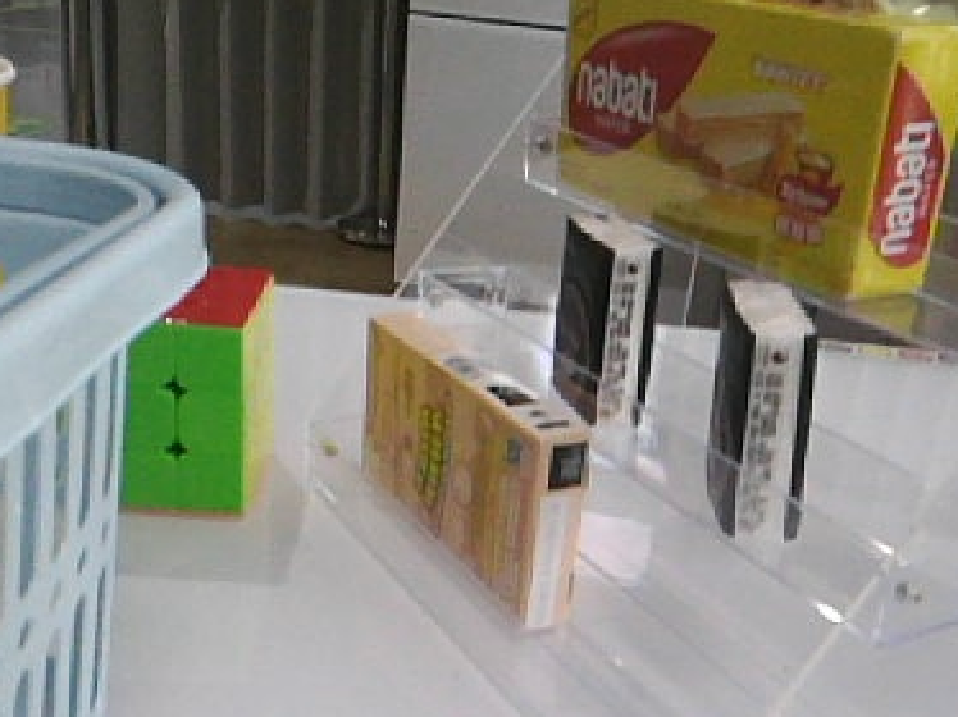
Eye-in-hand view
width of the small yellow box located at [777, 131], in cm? 9.2
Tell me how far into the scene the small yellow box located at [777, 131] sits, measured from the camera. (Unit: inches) 18.2
